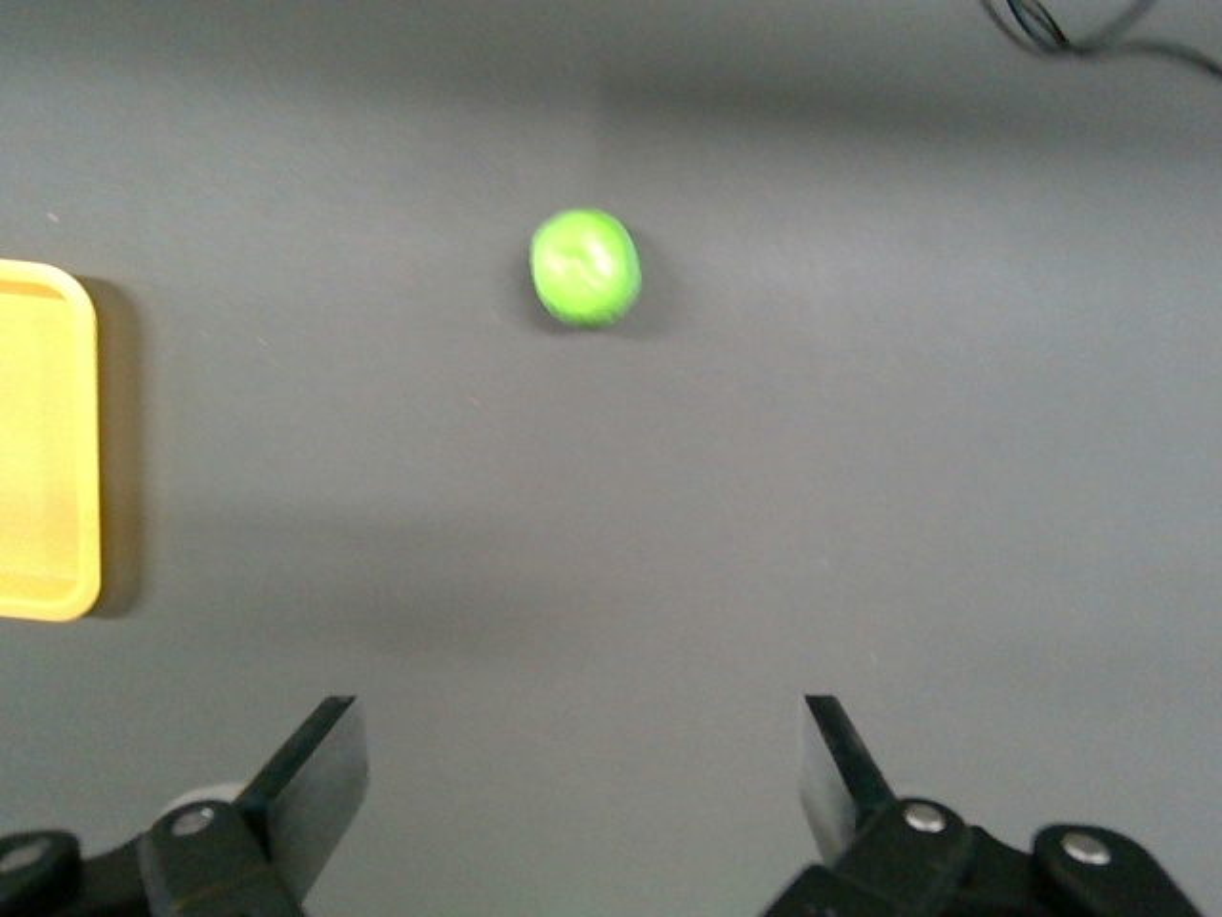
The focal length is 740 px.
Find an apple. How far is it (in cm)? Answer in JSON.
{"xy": [583, 266], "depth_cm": 46.3}
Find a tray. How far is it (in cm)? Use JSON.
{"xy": [44, 444], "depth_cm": 55.7}
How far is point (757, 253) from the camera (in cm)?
52.5
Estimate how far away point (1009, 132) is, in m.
0.508
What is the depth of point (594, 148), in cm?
51.6
